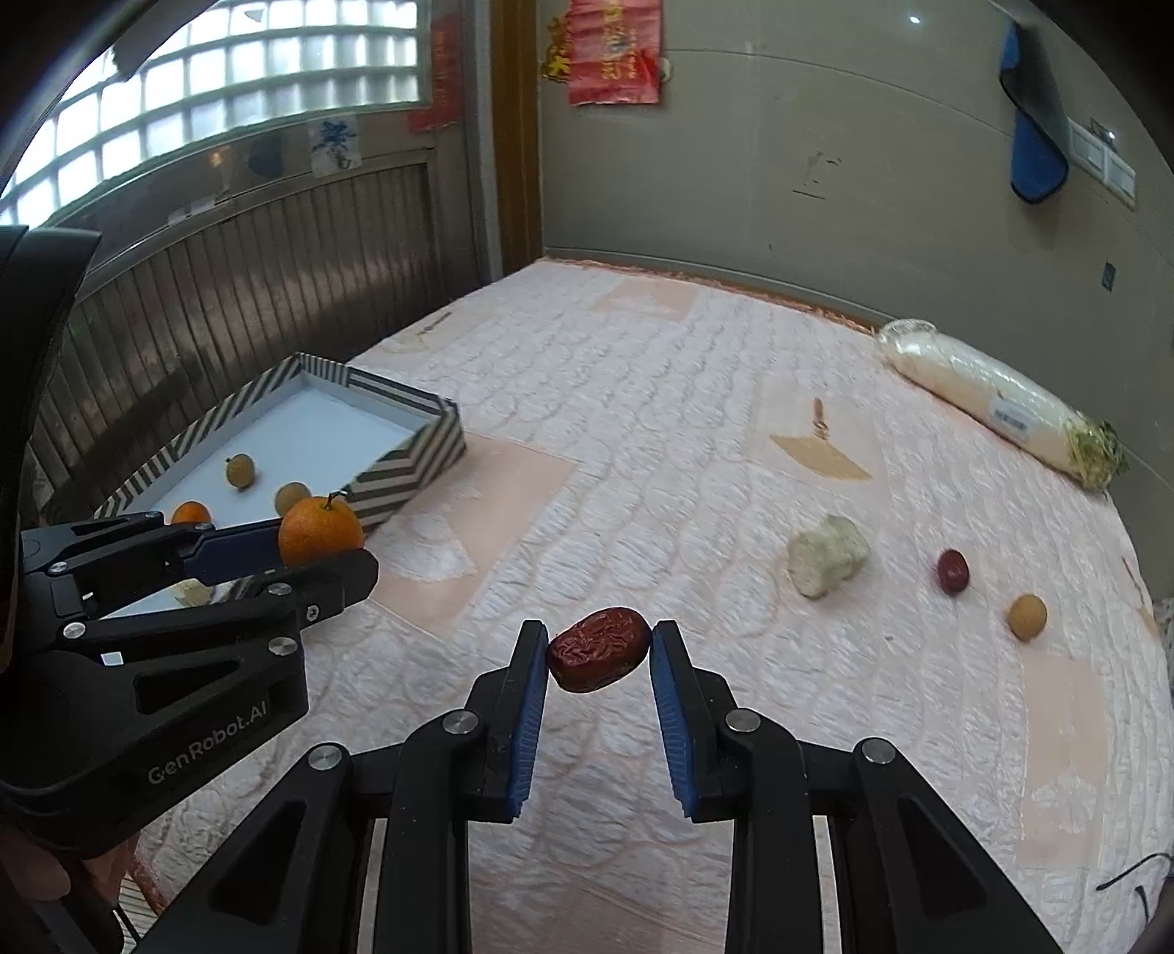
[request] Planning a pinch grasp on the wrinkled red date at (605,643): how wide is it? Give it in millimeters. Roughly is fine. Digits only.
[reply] 19
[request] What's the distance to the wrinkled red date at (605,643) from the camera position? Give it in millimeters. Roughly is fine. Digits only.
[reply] 115
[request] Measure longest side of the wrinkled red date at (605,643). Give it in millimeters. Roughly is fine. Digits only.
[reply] 28
